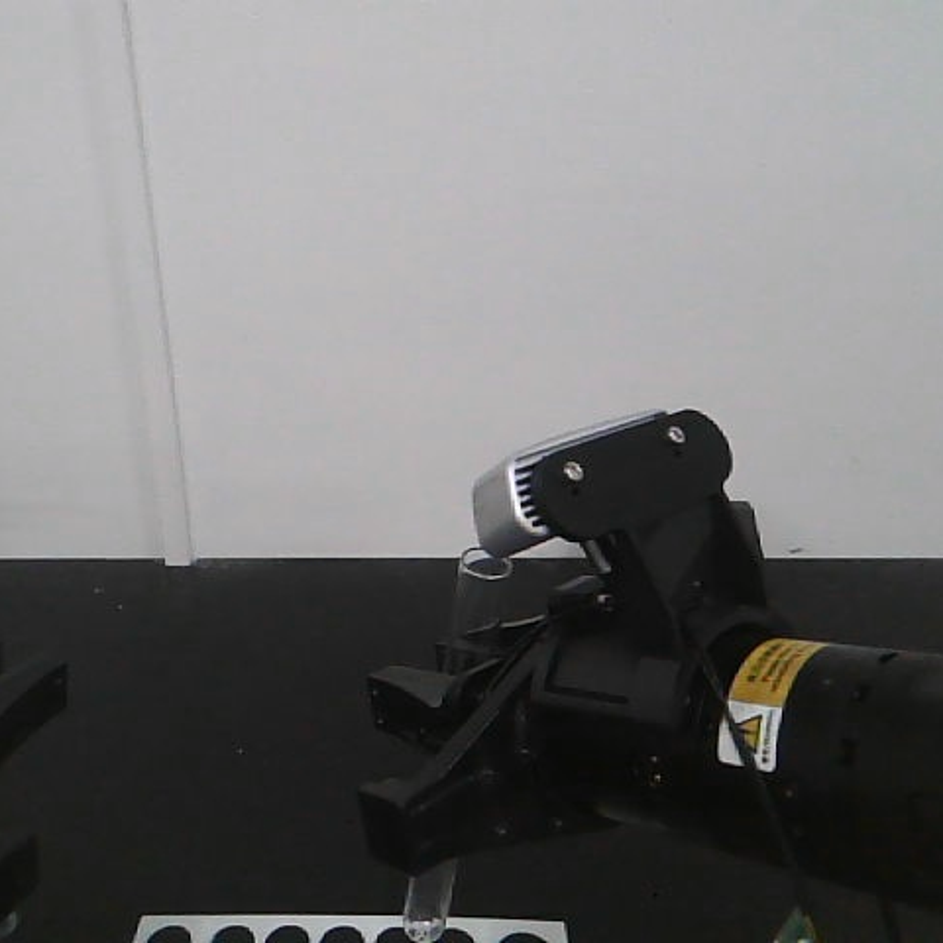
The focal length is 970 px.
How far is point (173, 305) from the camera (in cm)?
88.8
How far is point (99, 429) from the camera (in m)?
0.946
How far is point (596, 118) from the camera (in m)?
0.828
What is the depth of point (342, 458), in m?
0.964
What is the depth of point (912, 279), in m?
0.889
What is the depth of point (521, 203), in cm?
85.5
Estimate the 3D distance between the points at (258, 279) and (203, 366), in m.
0.101
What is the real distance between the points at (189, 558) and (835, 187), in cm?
70.8
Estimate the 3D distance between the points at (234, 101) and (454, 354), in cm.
29.5
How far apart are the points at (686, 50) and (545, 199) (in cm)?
16.5
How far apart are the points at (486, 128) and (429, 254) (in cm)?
11.8
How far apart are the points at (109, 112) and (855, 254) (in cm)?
67.2
